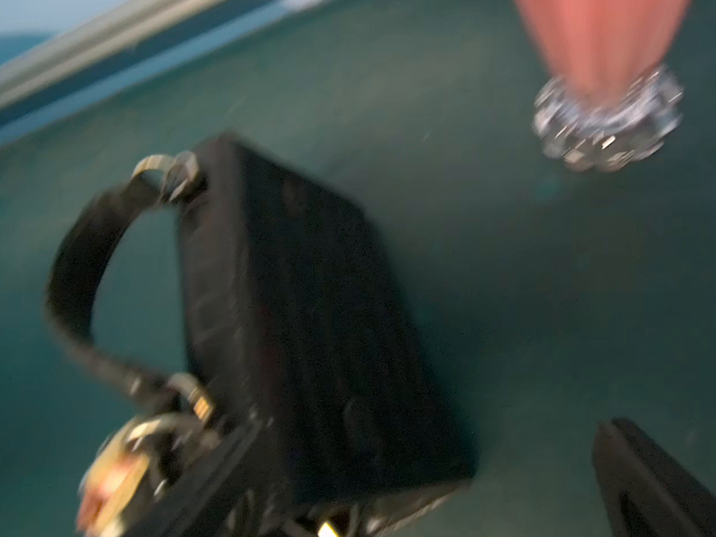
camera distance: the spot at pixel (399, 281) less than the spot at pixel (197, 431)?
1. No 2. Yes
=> 1
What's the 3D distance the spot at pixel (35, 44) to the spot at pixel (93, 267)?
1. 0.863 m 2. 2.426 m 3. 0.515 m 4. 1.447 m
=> 3
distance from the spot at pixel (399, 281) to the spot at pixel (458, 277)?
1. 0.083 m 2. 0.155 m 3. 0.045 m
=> 3
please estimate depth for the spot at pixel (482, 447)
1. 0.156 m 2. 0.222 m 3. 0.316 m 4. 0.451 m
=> 2
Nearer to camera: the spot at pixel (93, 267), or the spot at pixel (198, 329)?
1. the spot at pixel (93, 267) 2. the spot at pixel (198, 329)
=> 2
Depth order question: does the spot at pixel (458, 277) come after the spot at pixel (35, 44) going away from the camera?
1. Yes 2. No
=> 2
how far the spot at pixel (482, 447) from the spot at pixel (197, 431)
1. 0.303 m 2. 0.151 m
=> 2
